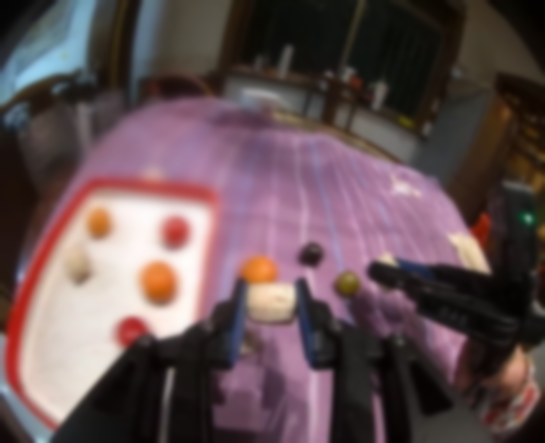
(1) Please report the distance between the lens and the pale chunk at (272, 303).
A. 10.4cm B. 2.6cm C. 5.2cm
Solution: A
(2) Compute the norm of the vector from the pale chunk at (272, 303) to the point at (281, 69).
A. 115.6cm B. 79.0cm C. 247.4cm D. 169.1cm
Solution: D
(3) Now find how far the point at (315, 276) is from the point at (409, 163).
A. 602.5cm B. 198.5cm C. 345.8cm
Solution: B
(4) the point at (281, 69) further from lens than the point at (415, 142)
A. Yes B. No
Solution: B
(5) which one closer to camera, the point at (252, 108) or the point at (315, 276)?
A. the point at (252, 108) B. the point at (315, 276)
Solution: B
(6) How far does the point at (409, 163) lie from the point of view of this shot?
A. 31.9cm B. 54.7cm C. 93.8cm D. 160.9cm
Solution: D
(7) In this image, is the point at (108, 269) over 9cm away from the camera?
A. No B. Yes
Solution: B
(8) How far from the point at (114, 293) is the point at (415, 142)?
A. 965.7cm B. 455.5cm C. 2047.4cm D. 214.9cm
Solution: D
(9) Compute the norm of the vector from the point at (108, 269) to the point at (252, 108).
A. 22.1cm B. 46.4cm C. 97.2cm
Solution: B
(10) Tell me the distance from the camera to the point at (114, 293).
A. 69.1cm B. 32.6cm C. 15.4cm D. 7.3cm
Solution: C
